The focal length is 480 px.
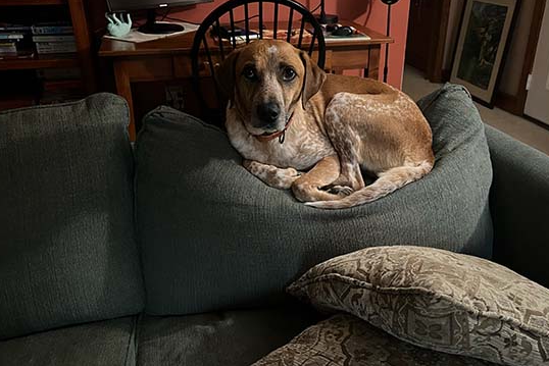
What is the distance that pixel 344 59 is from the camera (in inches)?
104

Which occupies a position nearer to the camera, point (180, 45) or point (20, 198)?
point (20, 198)

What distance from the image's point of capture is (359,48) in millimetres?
2624

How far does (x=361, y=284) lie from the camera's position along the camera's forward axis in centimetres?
97

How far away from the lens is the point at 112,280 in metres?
1.33

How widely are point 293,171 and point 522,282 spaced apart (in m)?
0.83

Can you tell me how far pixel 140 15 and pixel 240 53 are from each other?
66.8 inches

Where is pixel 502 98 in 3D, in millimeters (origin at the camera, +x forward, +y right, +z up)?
(4413, 2145, 796)

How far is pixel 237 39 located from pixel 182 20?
0.72 m

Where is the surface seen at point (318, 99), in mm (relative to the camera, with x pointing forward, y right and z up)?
(1890, 176, 330)

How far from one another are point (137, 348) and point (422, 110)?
1.30 m

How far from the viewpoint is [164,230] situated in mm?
1322

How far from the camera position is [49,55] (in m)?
2.79

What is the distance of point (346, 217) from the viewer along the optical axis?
129 centimetres

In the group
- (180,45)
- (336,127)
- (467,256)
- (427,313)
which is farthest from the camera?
(180,45)

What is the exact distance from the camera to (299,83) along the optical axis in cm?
169

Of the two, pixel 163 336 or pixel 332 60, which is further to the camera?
pixel 332 60

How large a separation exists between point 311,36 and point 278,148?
1.29 metres

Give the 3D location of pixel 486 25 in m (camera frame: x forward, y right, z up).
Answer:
(4.45, 2.01, 1.49)

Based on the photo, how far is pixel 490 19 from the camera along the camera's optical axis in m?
4.38

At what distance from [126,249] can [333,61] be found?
169 centimetres

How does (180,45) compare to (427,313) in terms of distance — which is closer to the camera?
(427,313)

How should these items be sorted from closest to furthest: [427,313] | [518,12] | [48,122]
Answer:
[427,313] → [48,122] → [518,12]
